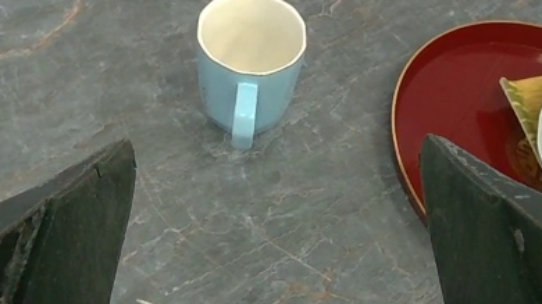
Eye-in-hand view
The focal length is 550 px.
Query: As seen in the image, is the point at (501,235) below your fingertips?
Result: Yes.
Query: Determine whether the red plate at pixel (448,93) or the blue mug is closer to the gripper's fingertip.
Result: The blue mug.
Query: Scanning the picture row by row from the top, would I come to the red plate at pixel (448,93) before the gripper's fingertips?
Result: Yes.
